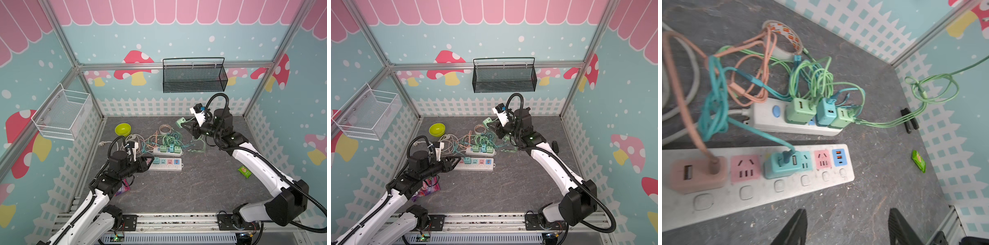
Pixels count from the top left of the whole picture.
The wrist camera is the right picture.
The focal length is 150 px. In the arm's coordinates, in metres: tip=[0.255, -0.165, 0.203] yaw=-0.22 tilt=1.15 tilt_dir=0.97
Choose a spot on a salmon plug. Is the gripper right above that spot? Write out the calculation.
Salmon plug: at (696, 173)
Spot straight below the gripper: (763, 225)
Offset right in the image ~ -0.087 m
Offset up in the image ~ 0.037 m
Image right, in the arm's axes = (cos(yaw), sin(yaw)) = (cos(-0.22), sin(-0.22)) = (0.976, -0.218)
Image up, in the arm's axes = (-sin(yaw), cos(yaw)) = (0.218, 0.976)
Move = offset right * image right + offset up * image up = -0.087 * (0.976, -0.218) + 0.037 * (0.218, 0.976) = (-0.077, 0.055) m
New position = tip + move = (0.255, -0.165) + (-0.077, 0.055) = (0.178, -0.110) m
Length of the move = sqrt((-0.077)**2 + 0.055**2) = 0.095 m
Lined up (within 0.02 m)? 0.095 >= 0.02, so no
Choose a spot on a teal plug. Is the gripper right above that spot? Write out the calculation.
Teal plug: at (781, 164)
Spot straight below the gripper: (763, 225)
Offset right in the image ~ -0.015 m, ignoring height (the point only appears right of the landing spot because of the viewpoint)
Offset up in the image ~ 0.059 m
Image right, in the arm's axes = (cos(yaw), sin(yaw)) = (cos(-0.22), sin(-0.22)) = (0.976, -0.218)
Image up, in the arm's axes = (-sin(yaw), cos(yaw)) = (0.218, 0.976)
Move = offset right * image right + offset up * image up = -0.015 * (0.976, -0.218) + 0.059 * (0.218, 0.976) = (-0.002, 0.061) m
New position = tip + move = (0.255, -0.165) + (-0.002, 0.061) = (0.253, -0.104) m
Length of the move = sqrt((-0.002)**2 + 0.061**2) = 0.061 m
Lined up (within 0.02 m)? 0.061 >= 0.02, so no
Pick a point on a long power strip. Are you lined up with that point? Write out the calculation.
Long power strip: at (739, 204)
Spot straight below the gripper: (763, 225)
Offset right in the image ~ -0.041 m
Offset up in the image ~ 0.019 m
Image right, in the arm's axes = (cos(yaw), sin(yaw)) = (cos(-0.22), sin(-0.22)) = (0.976, -0.218)
Image up, in the arm's axes = (-sin(yaw), cos(yaw)) = (0.218, 0.976)
Move = offset right * image right + offset up * image up = -0.041 * (0.976, -0.218) + 0.019 * (0.218, 0.976) = (-0.036, 0.027) m
New position = tip + move = (0.255, -0.165) + (-0.036, 0.027) = (0.219, -0.138) m
Length of the move = sqrt((-0.036)**2 + 0.027**2) = 0.045 m
Lined up (within 0.02 m)? 0.045 >= 0.02, so no
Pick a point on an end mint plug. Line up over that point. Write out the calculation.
End mint plug: at (842, 118)
Spot straight below the gripper: (763, 225)
Offset right in the image ~ 0.083 m
Offset up in the image ~ 0.172 m
Image right, in the arm's axes = (cos(yaw), sin(yaw)) = (cos(-0.22), sin(-0.22)) = (0.976, -0.218)
Image up, in the arm's axes = (-sin(yaw), cos(yaw)) = (0.218, 0.976)
Move = offset right * image right + offset up * image up = 0.083 * (0.976, -0.218) + 0.172 * (0.218, 0.976) = (0.119, 0.150) m
New position = tip + move = (0.255, -0.165) + (0.119, 0.150) = (0.374, -0.015) m
Length of the move = sqrt(0.119**2 + 0.150**2) = 0.191 m
Lined up already (within 0.02 m)? 0.191 >= 0.02, so no
